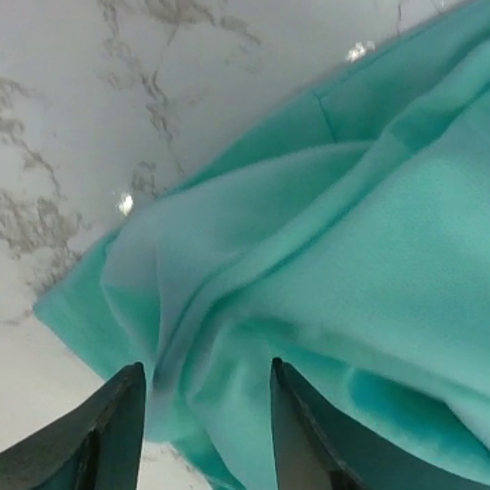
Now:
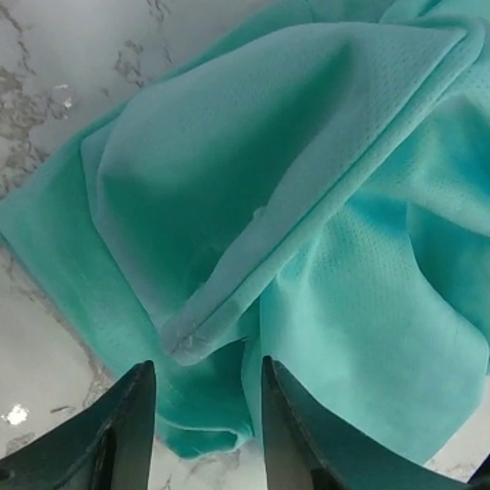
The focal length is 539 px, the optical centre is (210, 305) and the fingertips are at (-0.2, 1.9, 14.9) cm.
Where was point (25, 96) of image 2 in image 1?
[61, 216]
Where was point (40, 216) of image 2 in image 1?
[74, 304]
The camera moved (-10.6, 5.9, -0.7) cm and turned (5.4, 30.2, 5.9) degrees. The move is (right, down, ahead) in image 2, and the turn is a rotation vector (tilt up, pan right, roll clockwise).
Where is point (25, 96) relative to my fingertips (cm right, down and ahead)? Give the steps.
Same point in image 1: (61, 216)
Lens distortion: small
With the camera's turn undone = (61, 216) rotated by (-5.4, -30.2, -5.9) degrees = (-346, 285)
Parallax in x = -346 - 25 = -371 px
Pixels from centre = -346 - 210 = -556 px
Depth = (focal length * move right - pixels from centre * move ahead) / parallax = (539 * (-10.6) - (-556) * (-0.7)) / (-371) = (-5713.4 - 389.2) / (-371) = -6102.6 / (-371) = 16.4 cm
Right of the camera = (x - centre x) * depth / focal length = (25 - 210) * 16.4 / 539 = -5.6 cm
Down from the camera = (y - centre y) * depth / focal length = (96 - 305) * 16.4 / 539 = -6.4 cm
Offset = (right, down, depth) - fingertips = (-5.6, -6.4, 16.4) - (-0.2, 1.9, 14.9) = (-5.4, -8.3, 1.5) cm
Between the fingers? no
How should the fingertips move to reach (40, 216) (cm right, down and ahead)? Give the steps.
Same point in image 1: (74, 304)
Lens distortion: small
With the camera's turn undone = (74, 304) rotated by (-5.4, -30.2, -5.9) degrees = (-315, 403)
Parallax in x = -315 - 40 = -355 px
Pixels from centre = -315 - 210 = -525 px
Depth = (focal length * move right - pixels from centre * move ahead) / parallax = (539 * (-10.6) - (-525) * (-0.7)) / (-355) = (-5713.4 - 367.5) / (-355) = -6080.9 / (-355) = 17.1 cm
Right of the camera = (x - centre x) * depth / focal length = (40 - 210) * 17.1 / 539 = -5.4 cm
Down from the camera = (y - centre y) * depth / focal length = (216 - 305) * 17.1 / 539 = -2.8 cm
Offset = (right, down, depth) - fingertips = (-5.4, -2.8, 17.1) - (-0.2, 1.9, 14.9) = (-5.2, -4.7, 2.2) cm
Between the fingers? no
